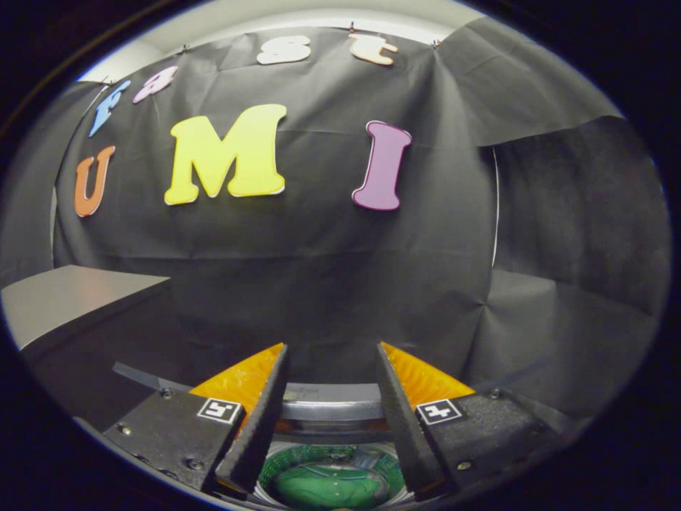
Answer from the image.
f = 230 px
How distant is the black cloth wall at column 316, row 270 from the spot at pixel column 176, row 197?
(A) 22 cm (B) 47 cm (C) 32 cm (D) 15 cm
(B)
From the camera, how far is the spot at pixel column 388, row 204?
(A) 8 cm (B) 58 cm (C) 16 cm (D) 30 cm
(B)
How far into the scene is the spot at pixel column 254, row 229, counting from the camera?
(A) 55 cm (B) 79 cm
(A)
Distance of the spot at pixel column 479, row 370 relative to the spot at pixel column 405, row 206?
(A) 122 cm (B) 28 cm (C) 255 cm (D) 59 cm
(D)
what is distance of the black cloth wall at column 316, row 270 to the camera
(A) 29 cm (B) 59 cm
(B)
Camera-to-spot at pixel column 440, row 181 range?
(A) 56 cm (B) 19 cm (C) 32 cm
(A)
